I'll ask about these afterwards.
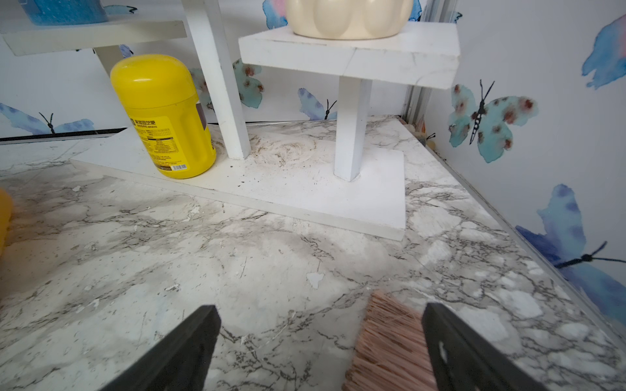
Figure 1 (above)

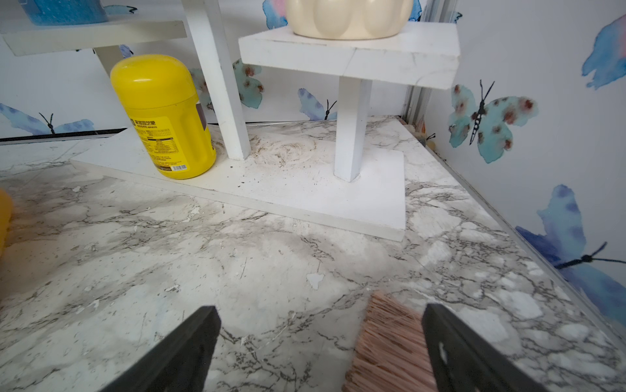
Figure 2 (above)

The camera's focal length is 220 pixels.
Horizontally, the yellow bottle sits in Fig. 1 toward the left.
